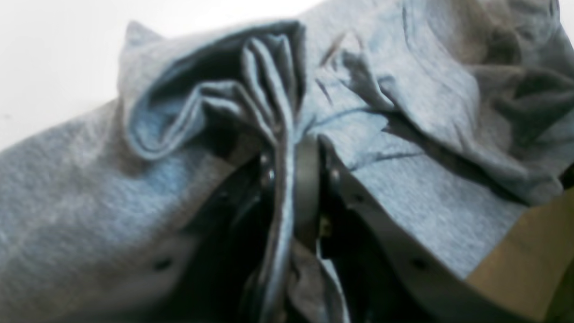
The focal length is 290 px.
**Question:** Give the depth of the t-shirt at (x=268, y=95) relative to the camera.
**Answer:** The camera is 112 millimetres from the t-shirt at (x=268, y=95).

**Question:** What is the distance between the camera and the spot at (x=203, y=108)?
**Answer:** Looks like 118 millimetres.

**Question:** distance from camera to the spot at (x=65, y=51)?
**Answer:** 162 millimetres.

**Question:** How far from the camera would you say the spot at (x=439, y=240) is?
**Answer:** It's roughly 185 millimetres from the lens.

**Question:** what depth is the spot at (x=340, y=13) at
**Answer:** About 176 millimetres from the camera.

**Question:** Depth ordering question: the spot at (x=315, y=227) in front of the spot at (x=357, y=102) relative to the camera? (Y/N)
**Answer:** Y

